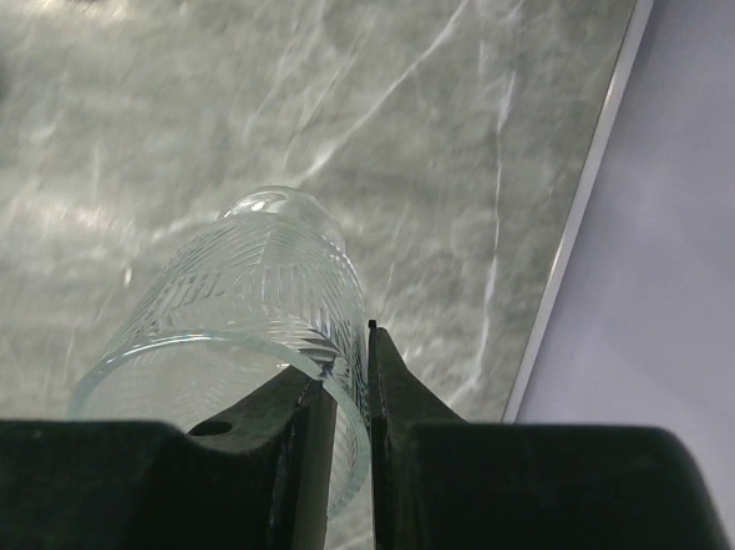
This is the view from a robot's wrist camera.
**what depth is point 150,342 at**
10.4 cm

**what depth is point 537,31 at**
25.9 cm

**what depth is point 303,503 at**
6.4 cm

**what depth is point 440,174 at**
28.4 cm

